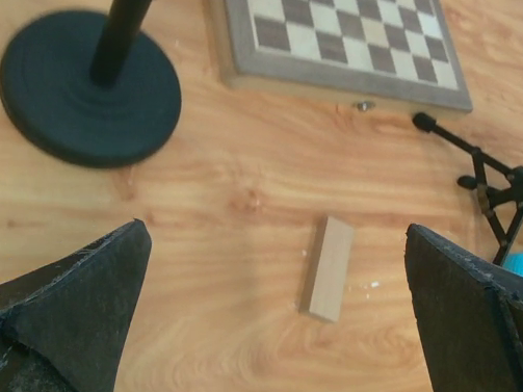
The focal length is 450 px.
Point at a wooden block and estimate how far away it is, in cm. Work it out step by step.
Pixel: (327, 272)
Opposite edges: (319, 317), (336, 219)
Size in the image = sqrt((336 - 319)**2 + (317 - 219)**2) = 99 px
Actual size ~ 7.5 cm
Depth = focal length * actual size / size in the image = 450 * 7.5 / 99 = 34.1 cm
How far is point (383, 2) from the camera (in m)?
0.46
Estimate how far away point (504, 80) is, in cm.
60.0
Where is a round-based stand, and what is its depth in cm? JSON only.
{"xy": [100, 127], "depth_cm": 27.1}
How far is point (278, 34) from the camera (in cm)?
36.4
